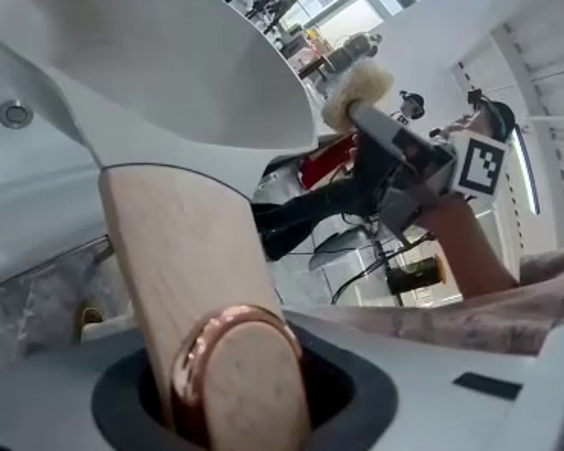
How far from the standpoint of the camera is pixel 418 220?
27.0 cm

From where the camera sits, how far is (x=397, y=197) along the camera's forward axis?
25.9 centimetres

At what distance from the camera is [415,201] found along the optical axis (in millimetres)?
250

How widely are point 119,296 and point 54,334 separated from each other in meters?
0.298

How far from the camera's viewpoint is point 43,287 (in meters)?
0.554

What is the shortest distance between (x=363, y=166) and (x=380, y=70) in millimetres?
116

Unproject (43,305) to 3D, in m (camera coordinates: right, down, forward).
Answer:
(-0.812, 0.315, 0.537)

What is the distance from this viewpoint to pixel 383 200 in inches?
10.66

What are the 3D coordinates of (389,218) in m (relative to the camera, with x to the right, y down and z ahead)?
(0.129, -0.007, 0.271)

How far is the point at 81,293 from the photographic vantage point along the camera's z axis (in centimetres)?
66.9

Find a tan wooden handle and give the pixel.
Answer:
(195, 316)

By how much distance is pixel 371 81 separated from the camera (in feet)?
0.726

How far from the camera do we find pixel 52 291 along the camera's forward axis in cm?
57.9
